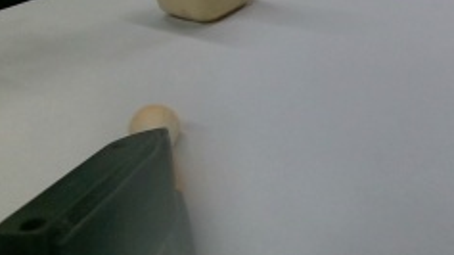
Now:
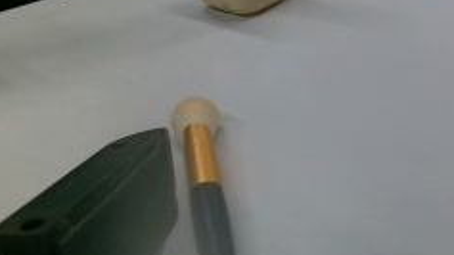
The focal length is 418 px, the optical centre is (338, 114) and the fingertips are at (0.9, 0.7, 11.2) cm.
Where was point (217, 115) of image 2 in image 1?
[177, 123]
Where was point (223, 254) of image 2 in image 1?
out of view
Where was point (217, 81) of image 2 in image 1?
[178, 89]
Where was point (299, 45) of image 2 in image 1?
[261, 49]
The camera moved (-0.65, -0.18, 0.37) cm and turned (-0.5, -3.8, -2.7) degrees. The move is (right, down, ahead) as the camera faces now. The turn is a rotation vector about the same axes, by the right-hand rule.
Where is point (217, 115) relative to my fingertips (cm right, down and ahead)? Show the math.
Same point in image 1: (177, 123)
Lens distortion: small
With the camera's turn undone = (177, 123) rotated by (0.5, 3.8, 2.7) degrees = (208, 112)
Disparity in x = 208 - 217 = -9 px, too small to triangulate
Depth by eye ~ 25.8 cm
Right of the camera = (x - centre x) * depth / focal length = (217 - 338) * 25.8 / 418 = -7.5 cm
Down from the camera = (y - centre y) * depth / focal length = (115 - 114) * 25.8 / 418 = 0.1 cm
From the fingertips = (right, down, depth) - fingertips = (-7.5, 0.1, 25.8) - (0.9, 0.7, 11.2) = (-8.4, -0.6, 14.6) cm
Between the fingers? no
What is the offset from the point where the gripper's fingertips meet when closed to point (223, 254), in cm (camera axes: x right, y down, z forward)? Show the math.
Same point in image 1: out of view, so can't triangulate
Depth by eye ~ 17.8 cm
Right of the camera = (x - centre x) * depth / focal length = (223 - 338) * 17.8 / 418 = -4.9 cm
Down from the camera = (y - centre y) * depth / focal length = (254 - 114) * 17.8 / 418 = 6.0 cm
From the fingertips = (right, down, depth) - fingertips = (-4.9, 6.0, 17.8) - (0.9, 0.7, 11.2) = (-5.8, 5.3, 6.6) cm
Between the fingers? no
